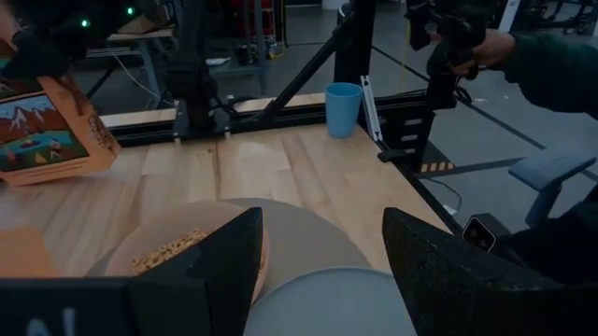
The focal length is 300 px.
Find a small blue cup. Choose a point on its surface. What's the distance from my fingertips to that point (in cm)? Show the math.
Where the fingertips would meet: pixel (329, 223), depth ≈ 11.0 cm
Small blue cup: pixel (343, 92), depth ≈ 66.2 cm
Forward = object depth - fingertip depth = 66.2 - 11.0 = 55.2 cm
Right of the fingertips ≈ 8.2 cm
Down from the fingertips ≈ -19.0 cm
Straight-line distance = √(forward² + right² + down²) = √(55.2² + 8.2² + (-19.0)²) = 59.0 cm
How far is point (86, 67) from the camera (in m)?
3.627
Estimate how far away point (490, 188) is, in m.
1.896
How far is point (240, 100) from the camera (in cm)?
83.9
